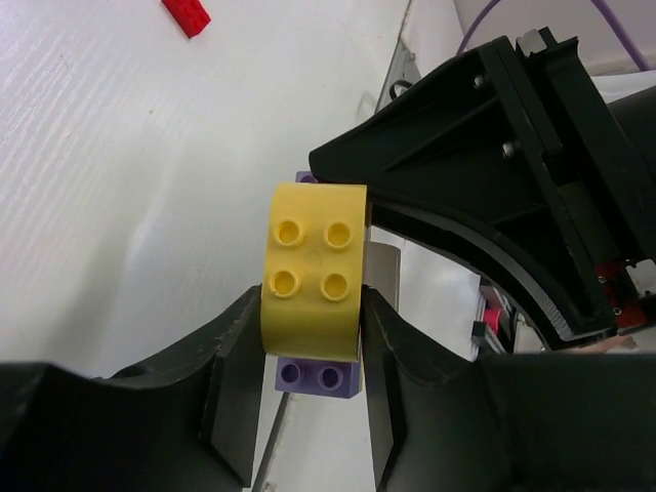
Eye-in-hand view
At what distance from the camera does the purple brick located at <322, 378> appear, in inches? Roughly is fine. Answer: 6 in.
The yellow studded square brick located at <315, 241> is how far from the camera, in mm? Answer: 129 mm.
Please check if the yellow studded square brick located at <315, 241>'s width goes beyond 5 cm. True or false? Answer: False.
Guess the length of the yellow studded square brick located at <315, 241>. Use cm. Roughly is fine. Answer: 6 cm.
